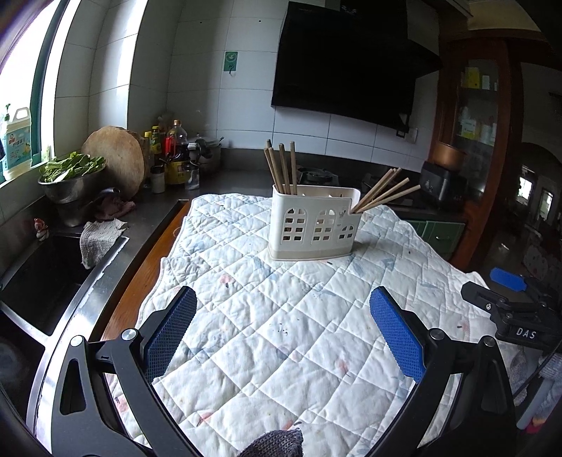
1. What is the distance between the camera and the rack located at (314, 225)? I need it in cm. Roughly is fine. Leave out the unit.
42
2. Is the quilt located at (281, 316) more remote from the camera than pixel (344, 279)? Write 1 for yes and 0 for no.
0
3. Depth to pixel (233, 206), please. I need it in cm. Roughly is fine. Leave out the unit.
66
